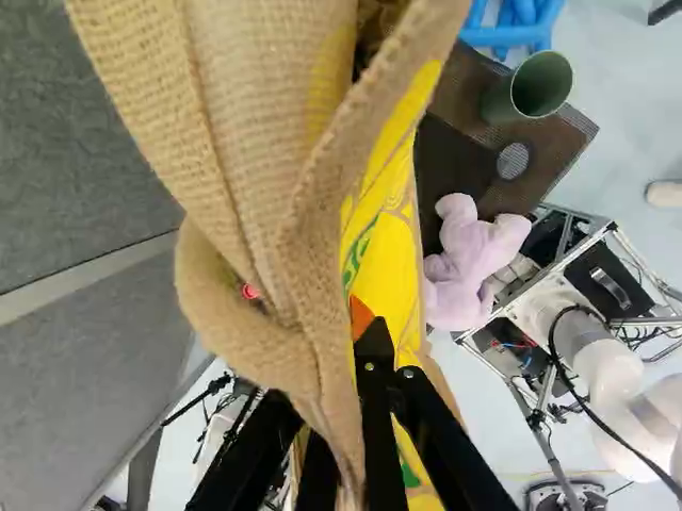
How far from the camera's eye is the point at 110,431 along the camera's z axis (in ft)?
2.127

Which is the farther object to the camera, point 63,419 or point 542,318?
point 542,318

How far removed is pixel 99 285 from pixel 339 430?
468mm

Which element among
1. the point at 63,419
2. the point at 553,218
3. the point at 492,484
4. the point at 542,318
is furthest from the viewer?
the point at 553,218

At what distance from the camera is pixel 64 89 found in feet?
0.700

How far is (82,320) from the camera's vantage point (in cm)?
37.8

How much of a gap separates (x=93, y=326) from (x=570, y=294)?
3.605ft

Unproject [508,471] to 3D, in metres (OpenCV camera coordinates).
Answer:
(1.200, 1.562, 1.883)

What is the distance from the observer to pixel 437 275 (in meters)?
0.582

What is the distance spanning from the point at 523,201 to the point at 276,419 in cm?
68.6

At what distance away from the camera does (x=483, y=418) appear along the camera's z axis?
1721 mm

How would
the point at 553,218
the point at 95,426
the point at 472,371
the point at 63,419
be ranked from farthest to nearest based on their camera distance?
the point at 472,371 > the point at 553,218 > the point at 95,426 > the point at 63,419

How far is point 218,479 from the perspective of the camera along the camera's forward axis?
0.083 meters

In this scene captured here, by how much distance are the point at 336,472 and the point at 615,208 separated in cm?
163.8

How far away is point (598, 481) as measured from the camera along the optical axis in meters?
1.873

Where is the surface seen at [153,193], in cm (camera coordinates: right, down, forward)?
(-29.7, -10.9, 38.5)

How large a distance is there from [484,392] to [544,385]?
3.238ft

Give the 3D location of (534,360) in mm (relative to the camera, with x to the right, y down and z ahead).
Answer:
(671, 349, 919)

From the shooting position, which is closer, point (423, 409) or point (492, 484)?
point (492, 484)

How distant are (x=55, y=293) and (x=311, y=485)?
42.2cm

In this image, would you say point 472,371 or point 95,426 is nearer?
point 95,426

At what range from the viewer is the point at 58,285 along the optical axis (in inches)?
12.02

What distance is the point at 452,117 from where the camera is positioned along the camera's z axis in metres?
0.547
